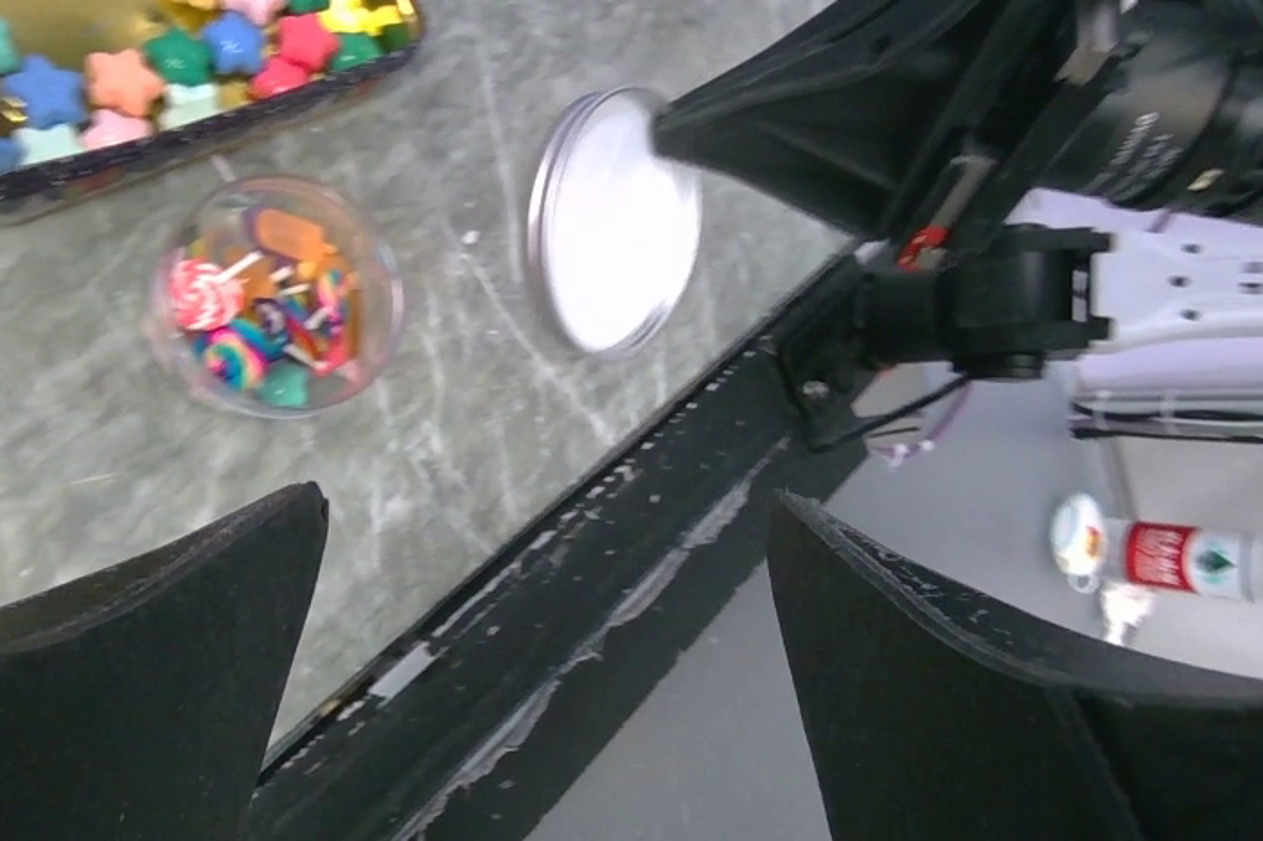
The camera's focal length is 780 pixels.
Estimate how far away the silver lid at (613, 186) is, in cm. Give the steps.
Physical size ≈ 8.1 cm
Edge pixels: (613, 90), (613, 356)
Apparent size = 356 − 90 = 266 px
Depth = focal length × physical size ÷ apparent size = 780 × 8.1 ÷ 266 = 23.8 cm
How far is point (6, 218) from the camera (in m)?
0.263
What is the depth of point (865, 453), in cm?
54.8
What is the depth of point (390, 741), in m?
0.345
